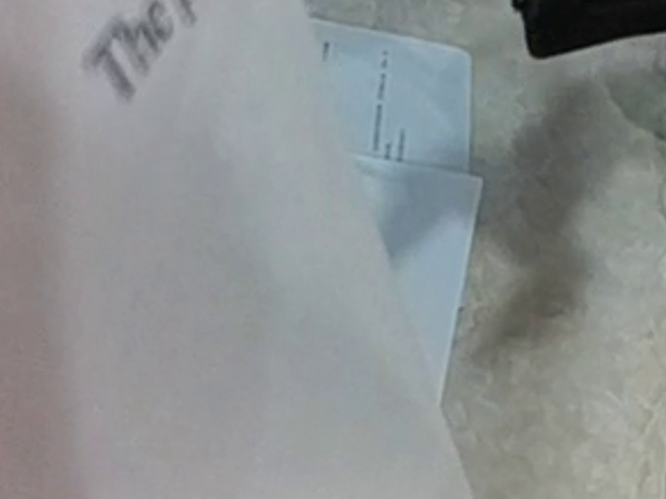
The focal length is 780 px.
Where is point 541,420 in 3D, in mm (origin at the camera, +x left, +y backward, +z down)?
(-125, -461, 107)

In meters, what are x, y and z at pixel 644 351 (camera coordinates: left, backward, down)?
(-0.204, -0.488, 0.072)

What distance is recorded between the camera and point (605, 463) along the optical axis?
1.487ft

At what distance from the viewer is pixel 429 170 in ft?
1.720

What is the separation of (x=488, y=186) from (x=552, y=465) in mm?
193

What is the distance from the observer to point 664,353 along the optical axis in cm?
48.9

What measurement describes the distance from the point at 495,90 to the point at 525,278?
15.0cm

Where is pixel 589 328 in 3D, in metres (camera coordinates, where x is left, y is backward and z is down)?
(-0.166, -0.491, 0.054)

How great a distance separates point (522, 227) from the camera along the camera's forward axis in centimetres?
51.5

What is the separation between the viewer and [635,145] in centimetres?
55.7

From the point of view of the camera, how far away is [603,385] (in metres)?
0.475

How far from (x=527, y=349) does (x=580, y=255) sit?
0.082 meters

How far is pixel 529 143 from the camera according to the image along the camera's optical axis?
54.5cm

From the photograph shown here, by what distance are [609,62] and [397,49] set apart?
179 mm

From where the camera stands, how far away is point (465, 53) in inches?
22.48

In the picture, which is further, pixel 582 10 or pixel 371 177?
pixel 371 177

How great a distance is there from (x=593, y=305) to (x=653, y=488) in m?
0.129

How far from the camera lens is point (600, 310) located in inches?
19.58

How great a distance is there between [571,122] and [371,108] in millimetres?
152
